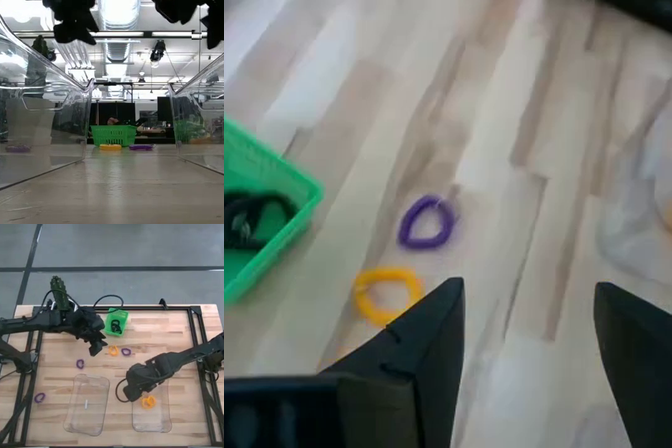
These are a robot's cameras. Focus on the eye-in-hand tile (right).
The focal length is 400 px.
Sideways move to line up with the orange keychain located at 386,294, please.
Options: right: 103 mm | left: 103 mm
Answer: left: 103 mm
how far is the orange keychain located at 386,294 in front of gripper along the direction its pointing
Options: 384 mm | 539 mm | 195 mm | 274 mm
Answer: 195 mm
